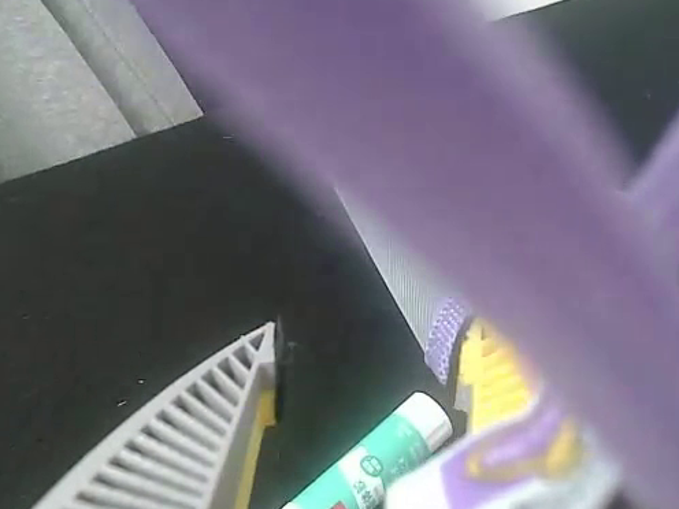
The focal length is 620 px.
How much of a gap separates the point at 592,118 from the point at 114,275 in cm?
31.0

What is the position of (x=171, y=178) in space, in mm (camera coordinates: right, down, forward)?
(-114, -52, 423)

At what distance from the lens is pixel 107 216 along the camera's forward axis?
15.63 inches

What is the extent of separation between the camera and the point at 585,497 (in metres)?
0.077

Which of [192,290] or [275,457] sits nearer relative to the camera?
[275,457]

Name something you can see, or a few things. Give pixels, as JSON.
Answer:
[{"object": "cord", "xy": [511, 240]}]

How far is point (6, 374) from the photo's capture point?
0.301 meters

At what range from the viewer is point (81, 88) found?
0.626 metres

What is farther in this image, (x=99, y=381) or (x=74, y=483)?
(x=99, y=381)

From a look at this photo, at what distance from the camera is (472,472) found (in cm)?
8.2

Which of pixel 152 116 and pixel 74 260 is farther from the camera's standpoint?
pixel 152 116

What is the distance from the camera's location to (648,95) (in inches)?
16.22

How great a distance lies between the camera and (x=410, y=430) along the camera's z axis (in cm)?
22.5

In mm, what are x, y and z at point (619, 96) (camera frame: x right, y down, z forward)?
(188, -106, 416)

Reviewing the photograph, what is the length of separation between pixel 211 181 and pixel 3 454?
20.6 centimetres

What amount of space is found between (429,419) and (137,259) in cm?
20.5

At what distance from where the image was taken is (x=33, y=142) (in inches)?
24.22

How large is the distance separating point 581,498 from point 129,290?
0.296m
